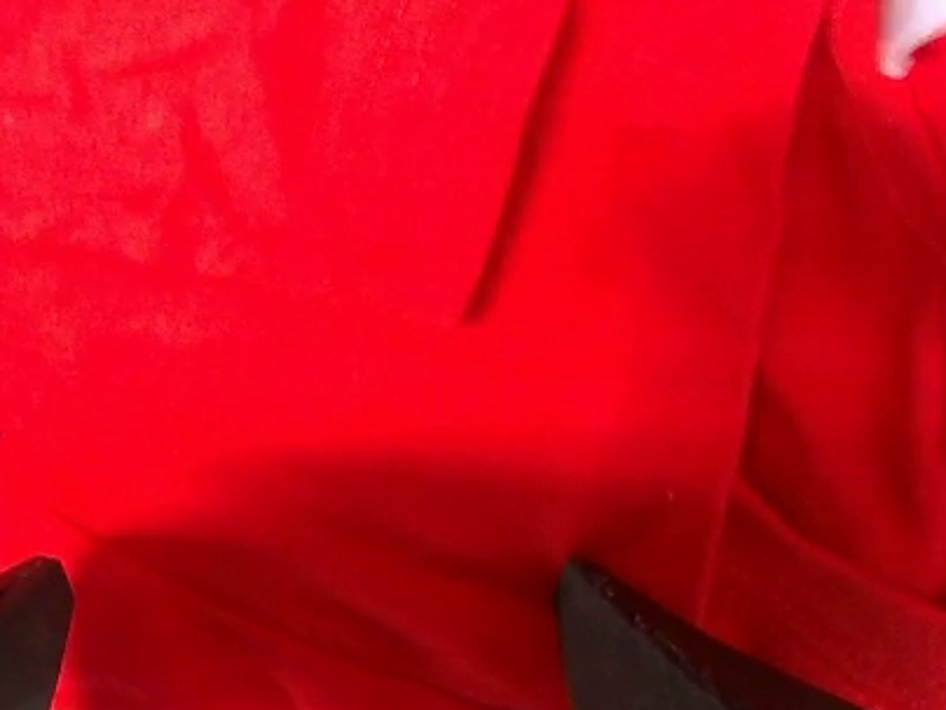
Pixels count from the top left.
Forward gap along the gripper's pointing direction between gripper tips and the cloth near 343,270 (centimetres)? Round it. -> 3 cm
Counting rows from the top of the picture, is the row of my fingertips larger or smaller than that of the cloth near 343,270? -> larger
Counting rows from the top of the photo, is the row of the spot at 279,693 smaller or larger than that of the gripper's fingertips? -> larger
